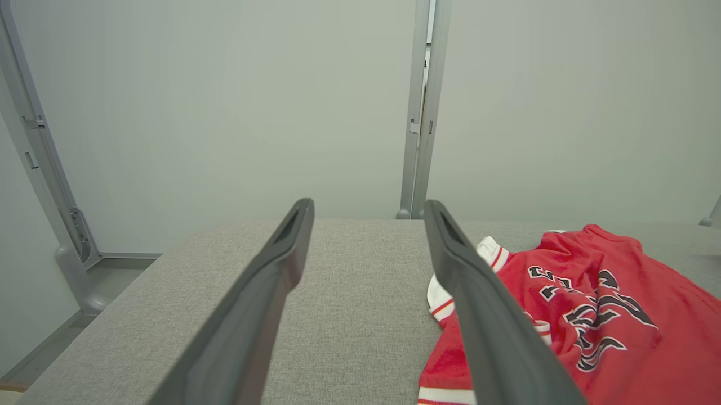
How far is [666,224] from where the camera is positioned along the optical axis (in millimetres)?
513

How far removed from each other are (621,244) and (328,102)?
64.0 cm

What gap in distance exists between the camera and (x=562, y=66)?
26.17 inches

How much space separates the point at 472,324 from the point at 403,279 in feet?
0.950

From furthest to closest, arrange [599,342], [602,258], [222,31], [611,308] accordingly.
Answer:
[222,31] → [602,258] → [611,308] → [599,342]

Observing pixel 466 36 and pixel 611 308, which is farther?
pixel 466 36

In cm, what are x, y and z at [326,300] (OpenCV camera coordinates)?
(-3.8, 12.1, 31.1)

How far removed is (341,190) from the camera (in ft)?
2.614

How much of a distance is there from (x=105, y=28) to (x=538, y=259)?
3.297 ft

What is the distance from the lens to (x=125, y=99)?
27.34 inches

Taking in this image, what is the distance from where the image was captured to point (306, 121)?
720 millimetres

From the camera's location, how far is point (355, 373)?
0.237 metres

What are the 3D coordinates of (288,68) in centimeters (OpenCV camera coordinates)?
(-17.4, -30.6, 67.0)

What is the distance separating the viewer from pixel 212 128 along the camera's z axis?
72.7 cm

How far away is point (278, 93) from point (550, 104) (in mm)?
700

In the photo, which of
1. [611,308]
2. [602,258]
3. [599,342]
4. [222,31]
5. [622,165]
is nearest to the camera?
[599,342]

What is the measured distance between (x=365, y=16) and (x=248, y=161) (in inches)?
18.61

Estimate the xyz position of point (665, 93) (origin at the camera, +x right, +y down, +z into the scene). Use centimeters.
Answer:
(81.3, -26.7, 68.3)

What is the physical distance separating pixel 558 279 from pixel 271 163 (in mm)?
680

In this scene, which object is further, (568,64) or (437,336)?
(568,64)

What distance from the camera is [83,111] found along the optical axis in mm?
705

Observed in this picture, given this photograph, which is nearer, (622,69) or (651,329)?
(651,329)

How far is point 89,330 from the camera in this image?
0.290m
